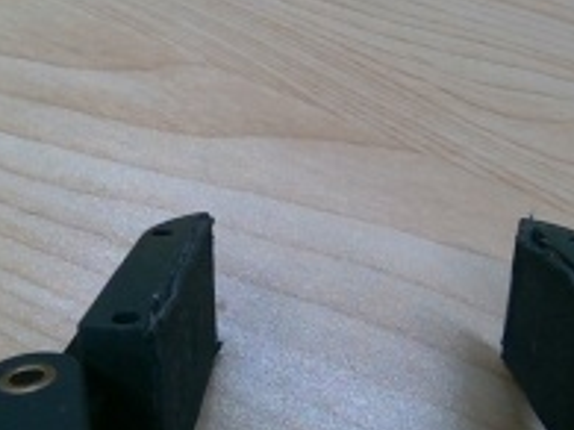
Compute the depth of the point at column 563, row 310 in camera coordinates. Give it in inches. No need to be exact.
3
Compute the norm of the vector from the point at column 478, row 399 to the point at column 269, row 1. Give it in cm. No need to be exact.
12
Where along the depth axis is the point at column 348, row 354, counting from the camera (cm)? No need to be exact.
11
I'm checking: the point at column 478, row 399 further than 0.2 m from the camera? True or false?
false
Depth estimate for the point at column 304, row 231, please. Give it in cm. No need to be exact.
12
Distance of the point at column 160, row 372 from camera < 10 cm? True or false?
true
